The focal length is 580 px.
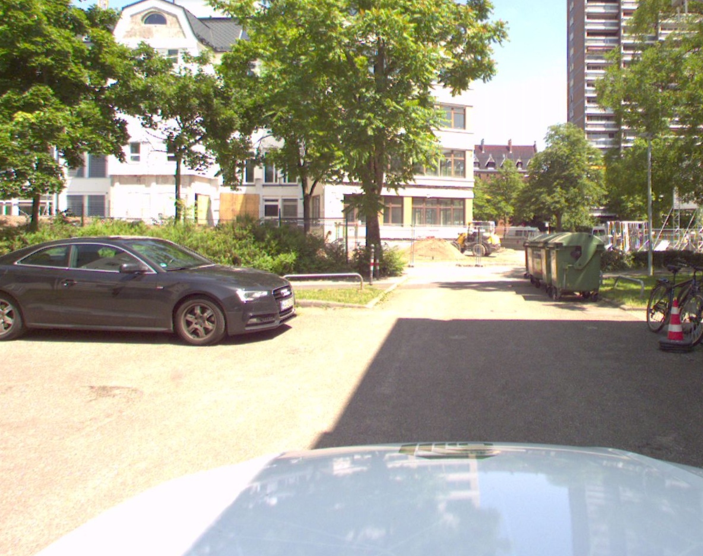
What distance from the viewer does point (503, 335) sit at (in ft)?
26.0

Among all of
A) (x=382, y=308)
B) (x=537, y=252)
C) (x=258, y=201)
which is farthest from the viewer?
(x=258, y=201)

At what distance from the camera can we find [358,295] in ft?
41.5

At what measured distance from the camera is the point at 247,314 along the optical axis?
7.75 meters

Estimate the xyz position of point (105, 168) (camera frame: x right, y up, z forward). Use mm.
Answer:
(-21229, 9685, 54220)

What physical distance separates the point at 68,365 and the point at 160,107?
11.7 metres

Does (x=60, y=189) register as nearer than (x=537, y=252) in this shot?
No

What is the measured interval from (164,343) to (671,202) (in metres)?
44.7

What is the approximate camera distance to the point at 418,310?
34.5 ft

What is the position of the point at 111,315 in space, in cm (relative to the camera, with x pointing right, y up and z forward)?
(-299, -44, 802)

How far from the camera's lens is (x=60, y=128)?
1706 cm

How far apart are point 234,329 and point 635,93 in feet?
48.9

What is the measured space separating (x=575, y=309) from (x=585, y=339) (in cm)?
314

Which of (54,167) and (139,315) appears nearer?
(139,315)

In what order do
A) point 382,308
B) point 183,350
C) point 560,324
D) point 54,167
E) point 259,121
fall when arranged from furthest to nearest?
point 259,121 > point 54,167 > point 382,308 > point 560,324 > point 183,350

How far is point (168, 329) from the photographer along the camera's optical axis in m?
7.94

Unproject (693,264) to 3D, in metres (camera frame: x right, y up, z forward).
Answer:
(4.51, 0.16, 7.01)

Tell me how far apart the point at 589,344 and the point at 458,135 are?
43484 mm

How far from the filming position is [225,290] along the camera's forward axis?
7.82m

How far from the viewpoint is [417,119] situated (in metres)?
15.5

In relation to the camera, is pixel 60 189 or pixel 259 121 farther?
pixel 259 121

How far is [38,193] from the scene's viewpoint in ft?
54.8

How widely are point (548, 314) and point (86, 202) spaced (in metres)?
52.6
